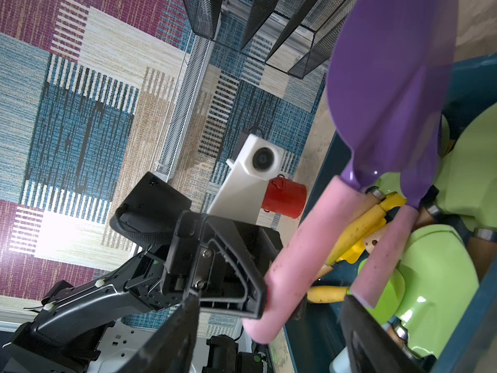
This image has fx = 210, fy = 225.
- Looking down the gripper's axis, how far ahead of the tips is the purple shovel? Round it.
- 3 cm
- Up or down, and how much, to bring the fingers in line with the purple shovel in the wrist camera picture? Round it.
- up by 9 cm
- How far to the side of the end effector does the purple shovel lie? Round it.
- right by 5 cm
